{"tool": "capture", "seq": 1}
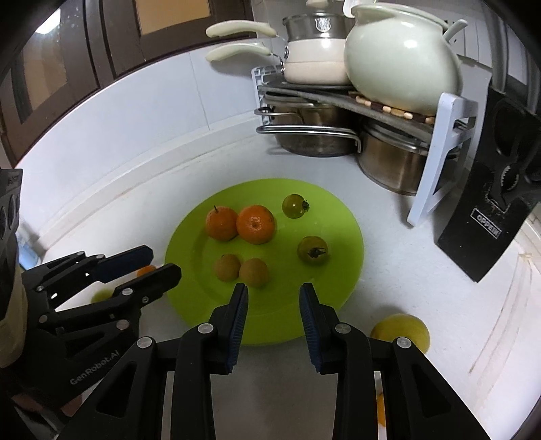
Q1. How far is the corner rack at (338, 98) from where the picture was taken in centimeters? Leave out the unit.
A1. 22.5

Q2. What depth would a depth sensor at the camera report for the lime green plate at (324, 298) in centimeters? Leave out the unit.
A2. 17.2

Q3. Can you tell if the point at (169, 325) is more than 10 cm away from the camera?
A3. Yes.

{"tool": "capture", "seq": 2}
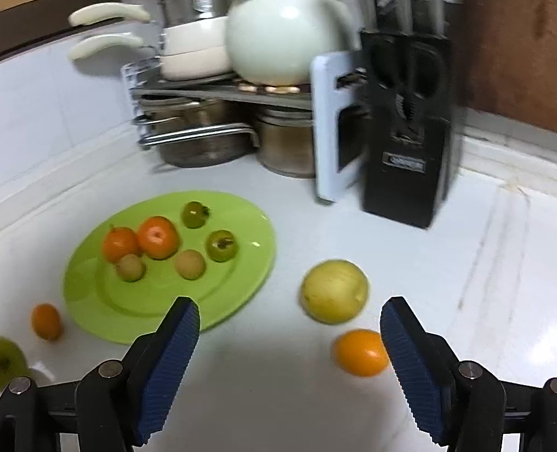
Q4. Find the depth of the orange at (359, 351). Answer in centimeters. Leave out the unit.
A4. 20.4

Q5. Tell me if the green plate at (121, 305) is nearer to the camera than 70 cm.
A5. Yes.

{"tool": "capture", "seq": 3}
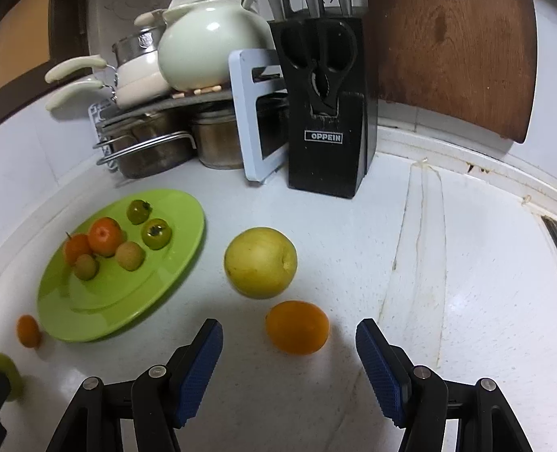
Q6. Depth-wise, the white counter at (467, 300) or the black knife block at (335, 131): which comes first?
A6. white counter

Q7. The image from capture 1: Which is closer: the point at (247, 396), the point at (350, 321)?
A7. point at (247, 396)

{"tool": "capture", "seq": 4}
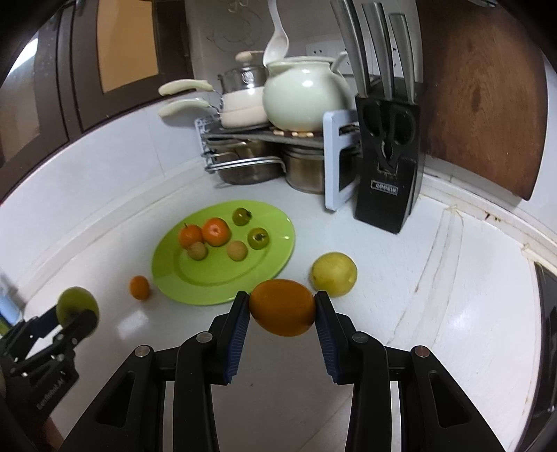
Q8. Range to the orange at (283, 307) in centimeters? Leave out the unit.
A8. 10.3

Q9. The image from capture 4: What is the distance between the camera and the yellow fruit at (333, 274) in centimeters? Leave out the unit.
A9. 21.0

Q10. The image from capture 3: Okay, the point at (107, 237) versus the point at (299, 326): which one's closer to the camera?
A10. point at (299, 326)

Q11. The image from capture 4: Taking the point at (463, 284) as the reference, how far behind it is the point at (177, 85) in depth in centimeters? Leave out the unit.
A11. 13.9

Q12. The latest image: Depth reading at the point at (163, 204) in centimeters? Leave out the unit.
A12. 47.7

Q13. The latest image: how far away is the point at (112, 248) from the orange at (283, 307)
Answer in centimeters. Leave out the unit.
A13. 44.6

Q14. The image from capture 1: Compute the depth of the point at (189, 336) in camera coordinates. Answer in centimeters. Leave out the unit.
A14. 6.7

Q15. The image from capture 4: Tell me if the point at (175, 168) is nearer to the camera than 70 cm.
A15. Yes.

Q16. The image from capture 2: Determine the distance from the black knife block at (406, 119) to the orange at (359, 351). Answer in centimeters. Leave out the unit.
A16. 21.6

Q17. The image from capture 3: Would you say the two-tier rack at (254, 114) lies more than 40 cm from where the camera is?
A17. No.

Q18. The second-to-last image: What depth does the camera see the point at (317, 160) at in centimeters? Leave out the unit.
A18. 26.6

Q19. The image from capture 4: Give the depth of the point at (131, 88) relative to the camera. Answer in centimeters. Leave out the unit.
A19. 35.6

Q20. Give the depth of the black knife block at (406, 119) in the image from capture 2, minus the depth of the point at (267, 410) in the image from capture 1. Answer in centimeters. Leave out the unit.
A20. 17.1

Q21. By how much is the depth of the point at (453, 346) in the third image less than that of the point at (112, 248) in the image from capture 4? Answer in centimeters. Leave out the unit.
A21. 23.1

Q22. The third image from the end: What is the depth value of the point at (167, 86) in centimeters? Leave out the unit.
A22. 45.0

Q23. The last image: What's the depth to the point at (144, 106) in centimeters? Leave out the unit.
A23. 41.1

